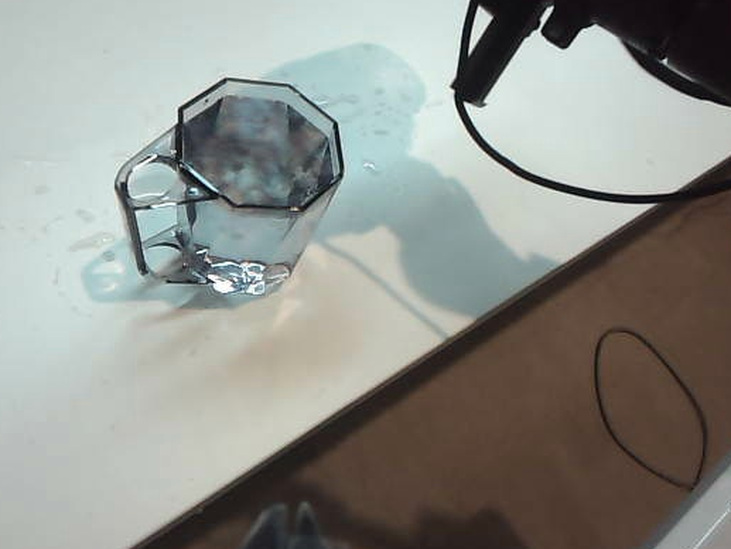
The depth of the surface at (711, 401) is 126.0cm.
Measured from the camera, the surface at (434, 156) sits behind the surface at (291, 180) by 16.4cm.
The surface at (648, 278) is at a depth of 135.0cm.
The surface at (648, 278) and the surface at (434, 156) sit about 102.9cm from each other.
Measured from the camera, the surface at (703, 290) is 138.6cm away.
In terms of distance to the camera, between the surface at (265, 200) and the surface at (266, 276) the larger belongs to the surface at (266, 276).
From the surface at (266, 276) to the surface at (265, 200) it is 7.3cm.
